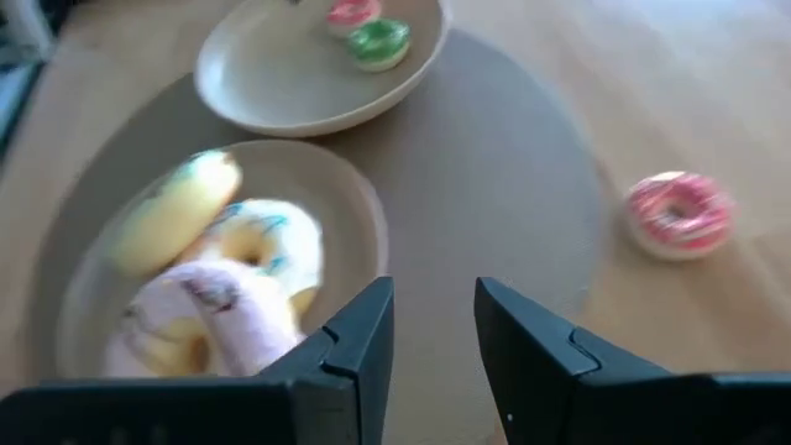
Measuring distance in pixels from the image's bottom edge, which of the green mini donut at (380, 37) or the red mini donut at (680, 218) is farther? The green mini donut
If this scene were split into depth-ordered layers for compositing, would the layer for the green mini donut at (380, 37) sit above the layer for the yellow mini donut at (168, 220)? No
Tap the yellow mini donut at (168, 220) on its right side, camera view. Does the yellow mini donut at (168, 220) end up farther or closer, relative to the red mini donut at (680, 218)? Farther
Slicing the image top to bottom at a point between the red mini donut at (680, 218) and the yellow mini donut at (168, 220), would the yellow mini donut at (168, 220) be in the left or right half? Left
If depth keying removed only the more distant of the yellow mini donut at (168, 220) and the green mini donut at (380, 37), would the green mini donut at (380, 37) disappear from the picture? Yes
